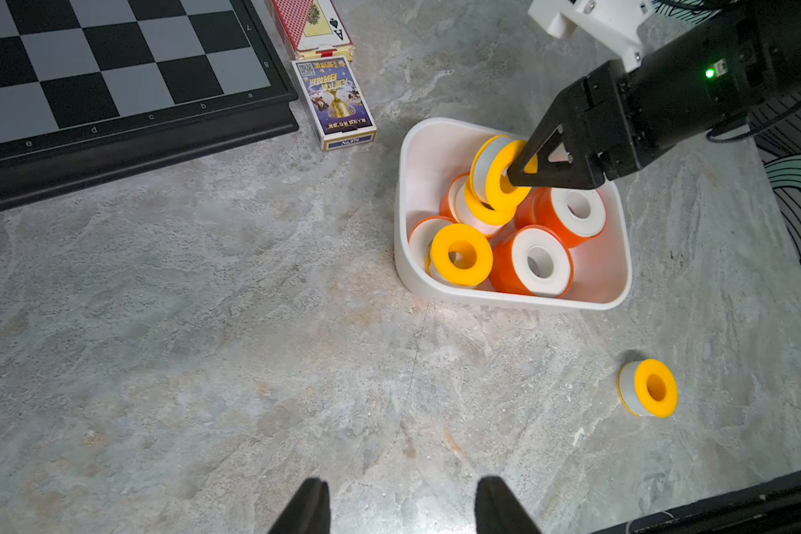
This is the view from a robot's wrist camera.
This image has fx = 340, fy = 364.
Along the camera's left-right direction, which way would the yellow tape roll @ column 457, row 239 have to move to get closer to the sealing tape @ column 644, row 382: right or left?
right

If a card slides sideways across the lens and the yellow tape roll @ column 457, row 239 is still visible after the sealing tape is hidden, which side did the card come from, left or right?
right

